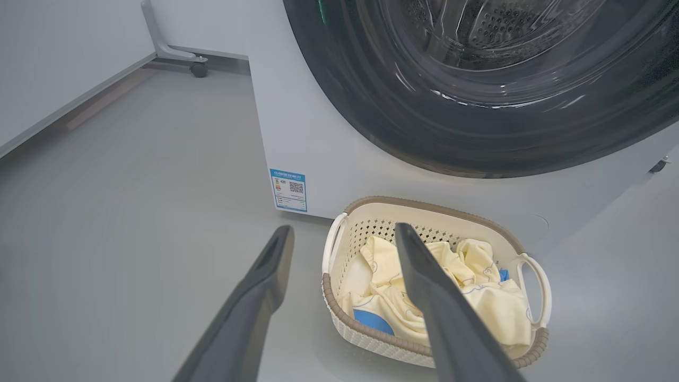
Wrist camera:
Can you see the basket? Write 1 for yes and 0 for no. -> 1
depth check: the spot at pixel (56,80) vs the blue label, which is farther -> The spot at pixel (56,80).
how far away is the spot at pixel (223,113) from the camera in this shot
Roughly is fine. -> Around 79cm.
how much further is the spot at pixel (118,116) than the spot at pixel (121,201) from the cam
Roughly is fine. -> Around 21cm.
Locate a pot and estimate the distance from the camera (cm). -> I can't find the pot in this picture.
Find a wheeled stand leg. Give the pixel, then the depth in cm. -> (181,53), 94cm
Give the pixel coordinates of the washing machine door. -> (477,117)
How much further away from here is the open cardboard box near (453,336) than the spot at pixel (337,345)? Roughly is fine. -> I don't see an open cardboard box.
